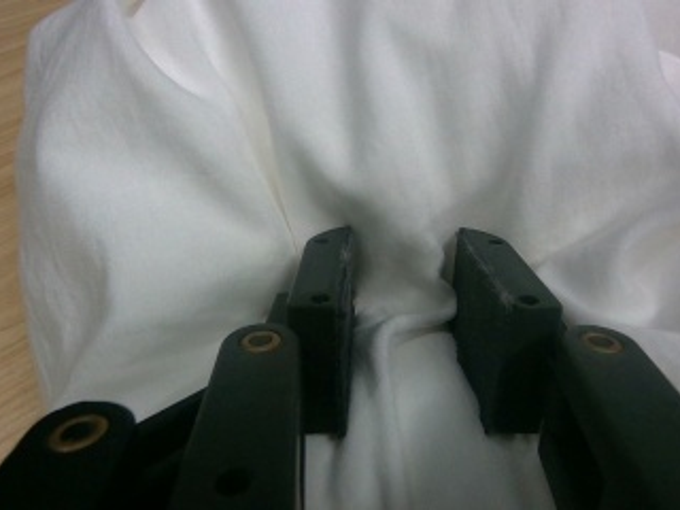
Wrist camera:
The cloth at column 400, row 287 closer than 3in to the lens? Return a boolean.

false

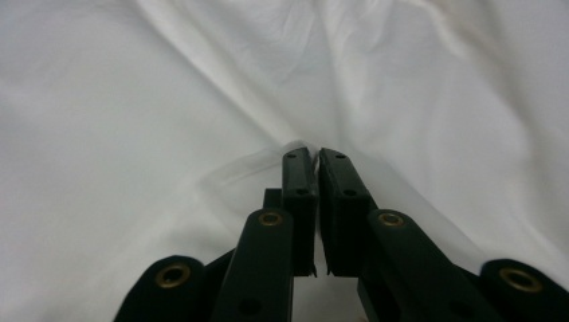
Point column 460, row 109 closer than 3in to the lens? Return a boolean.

false

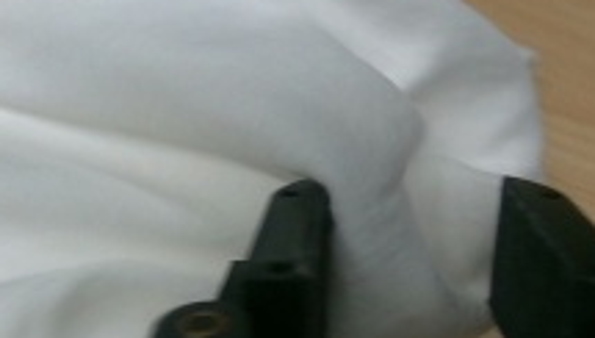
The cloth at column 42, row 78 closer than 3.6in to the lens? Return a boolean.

false

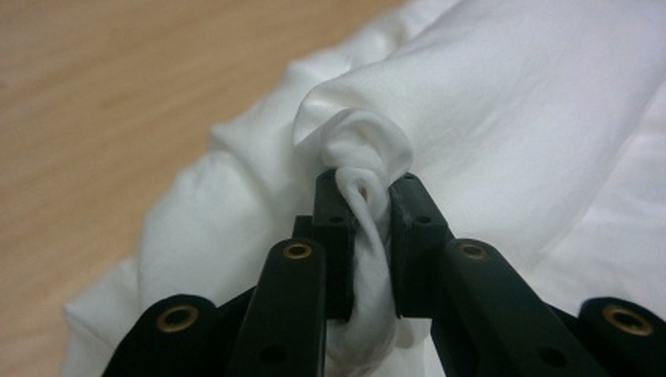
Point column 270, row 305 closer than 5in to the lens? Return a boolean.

true

